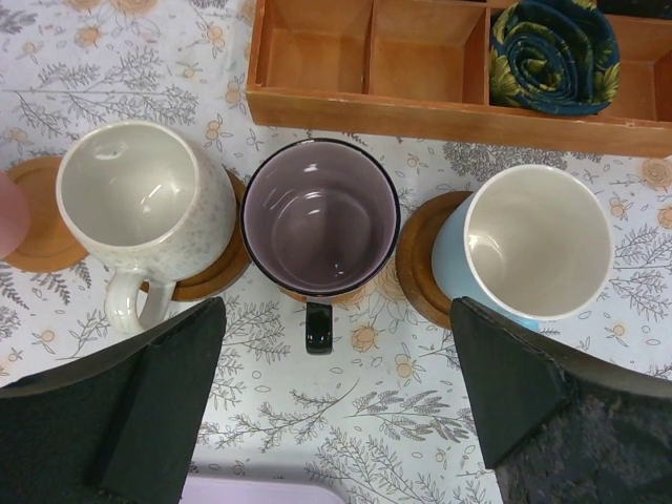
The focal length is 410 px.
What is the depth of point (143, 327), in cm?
23.6
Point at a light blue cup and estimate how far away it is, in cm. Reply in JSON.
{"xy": [526, 247], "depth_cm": 28.2}
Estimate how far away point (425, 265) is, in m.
0.312
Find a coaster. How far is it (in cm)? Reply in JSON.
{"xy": [421, 289], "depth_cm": 30.8}
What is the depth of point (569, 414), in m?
0.074
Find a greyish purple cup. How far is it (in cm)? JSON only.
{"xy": [320, 215], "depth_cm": 31.0}
